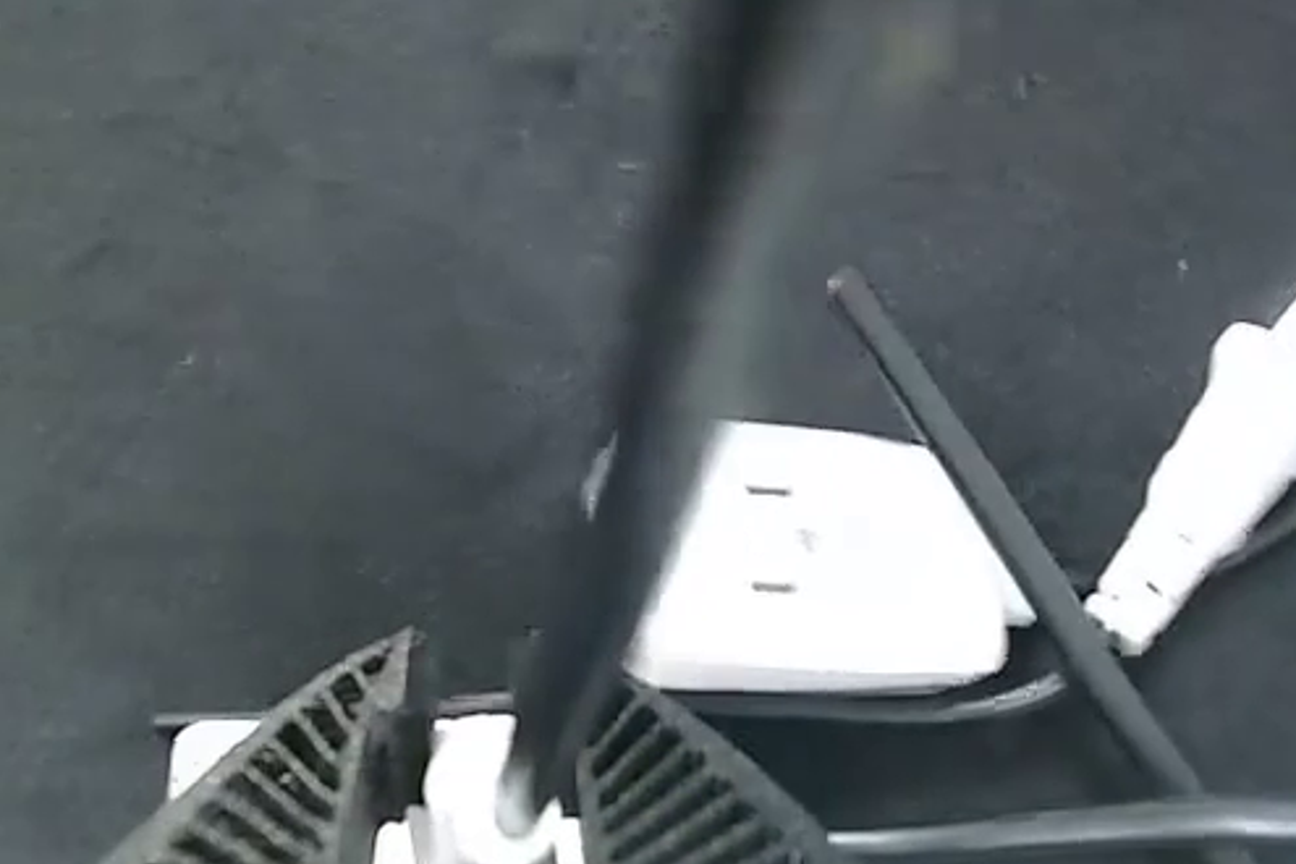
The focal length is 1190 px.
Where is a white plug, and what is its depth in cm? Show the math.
Pixel: (1260, 433)
Opposite edges: (1182, 429), (1290, 483)
Size in the image = √((1290 − 1182)² + (483 − 429)²) = 121 px
Physical size ≈ 1.5 cm
Distance from the camera = focal length × physical size / size in the image = 1190 × 1.5 / 121 = 14.8 cm
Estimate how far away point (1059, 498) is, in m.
0.161
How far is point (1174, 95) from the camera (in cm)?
17.7
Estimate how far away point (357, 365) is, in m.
0.183
